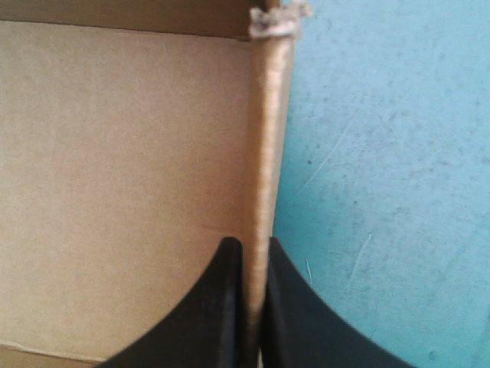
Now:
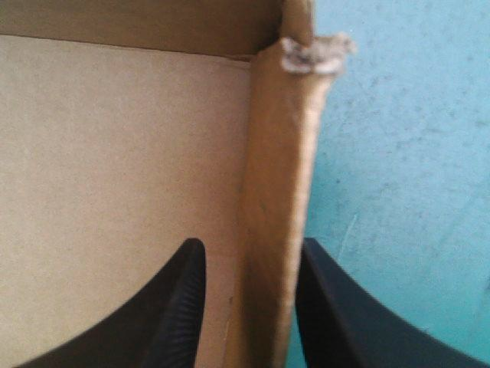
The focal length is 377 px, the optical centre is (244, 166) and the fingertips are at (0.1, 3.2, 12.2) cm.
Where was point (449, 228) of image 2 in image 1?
[456, 254]
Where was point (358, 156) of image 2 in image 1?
[375, 181]
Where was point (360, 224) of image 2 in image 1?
[374, 243]
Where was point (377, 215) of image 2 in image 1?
[390, 237]
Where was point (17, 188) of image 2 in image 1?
[44, 166]
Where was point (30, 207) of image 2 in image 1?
[54, 184]
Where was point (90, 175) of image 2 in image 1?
[110, 154]
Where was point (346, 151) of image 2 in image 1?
[364, 175]
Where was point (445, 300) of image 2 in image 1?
[451, 324]
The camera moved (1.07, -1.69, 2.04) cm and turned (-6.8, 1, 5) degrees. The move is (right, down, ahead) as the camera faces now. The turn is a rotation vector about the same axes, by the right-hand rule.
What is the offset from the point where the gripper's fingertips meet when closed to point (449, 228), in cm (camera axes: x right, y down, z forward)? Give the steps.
Same point in image 1: (456, 254)
Lens distortion: small
Corrected for the turn = (456, 254) rotated by (6.8, -1, -5) degrees = (449, 189)
Shift in y = 189 − 228 = -39 px
Pixels from centre = 189 − 166 = 23 px
Depth = (focal length × move down − pixels from centre × move ahead) / shift = (377 × (-1.69) − 23 × 2.04) / (-39) = (-637.13 − 46.92) / (-39) = -684.05 / (-39) = 17.5 cm
Right of the camera = (x − centre x) × depth / focal length = (449 − 244) × 17.5 / 377 = 9.5 cm
Down from the camera = (y − centre y) × depth / focal length = (228 − 166) × 17.5 / 377 = 2.9 cm
From the fingertips = (right, down, depth) − fingertips = (9.5, 2.9, 17.5) − (0.1, 3.2, 12.2) = (9.4, -0.3, 5.3) cm
Between the fingers? no
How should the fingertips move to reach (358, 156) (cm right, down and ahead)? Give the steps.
Same point in image 1: (375, 181)
Lens distortion: small
Corrected for the turn = (375, 181) rotated by (6.8, -1, -5) degrees = (367, 125)
Shift in y = 125 − 156 = -31 px
Pixels from centre = 125 − 166 = -41 px
Depth = (focal length × move down − pixels from centre × move ahead) / shift = (377 × (-1.69) − (-41) × 2.04) / (-31) = (-637.13 − (-83.64)) / (-31) = -553.49 / (-31) = 17.9 cm
Right of the camera = (x − centre x) × depth / focal length = (358 − 244) × 17.9 / 377 = 5.4 cm
Down from the camera = (y − centre y) × depth / focal length = (156 − 166) × 17.9 / 377 = -0.5 cm
From the fingertips = (right, down, depth) − fingertips = (5.4, -0.5, 17.9) − (0.1, 3.2, 12.2) = (5.3, -3.7, 5.7) cm
Between the fingers? no
